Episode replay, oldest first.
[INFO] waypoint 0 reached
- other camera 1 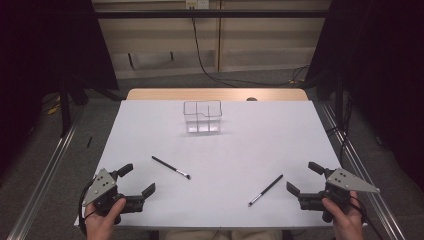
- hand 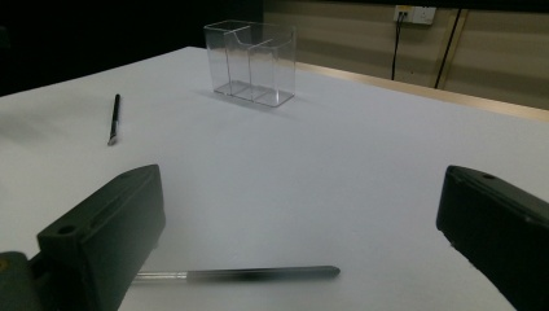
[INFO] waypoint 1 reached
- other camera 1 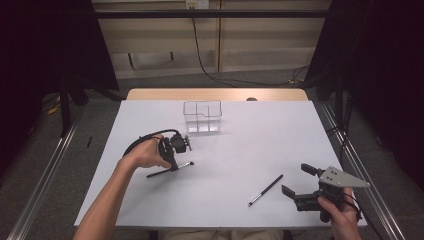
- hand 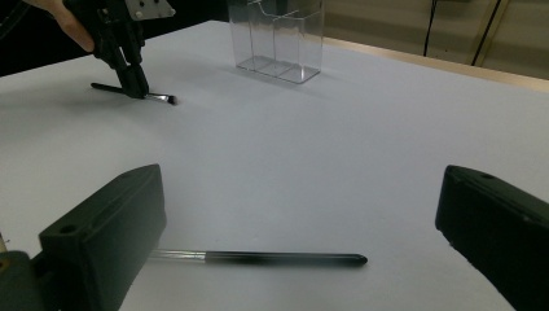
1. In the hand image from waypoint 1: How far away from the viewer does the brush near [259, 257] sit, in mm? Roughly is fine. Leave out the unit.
183
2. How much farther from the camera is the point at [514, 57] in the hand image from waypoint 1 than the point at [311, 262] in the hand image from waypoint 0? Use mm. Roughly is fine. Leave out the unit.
983
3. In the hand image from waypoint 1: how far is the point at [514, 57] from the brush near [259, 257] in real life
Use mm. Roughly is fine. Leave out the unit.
1512
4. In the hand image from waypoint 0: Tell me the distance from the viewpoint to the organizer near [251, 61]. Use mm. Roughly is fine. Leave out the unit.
388
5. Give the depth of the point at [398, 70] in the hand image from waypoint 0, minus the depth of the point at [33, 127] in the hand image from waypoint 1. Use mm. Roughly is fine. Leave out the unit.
1111
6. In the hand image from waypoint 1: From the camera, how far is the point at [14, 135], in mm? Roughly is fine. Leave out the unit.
320
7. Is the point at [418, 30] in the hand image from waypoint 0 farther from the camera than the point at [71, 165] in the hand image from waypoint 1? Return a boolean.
true
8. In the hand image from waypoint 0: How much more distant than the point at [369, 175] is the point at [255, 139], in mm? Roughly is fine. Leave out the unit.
60
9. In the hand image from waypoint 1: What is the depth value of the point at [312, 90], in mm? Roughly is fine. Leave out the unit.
372
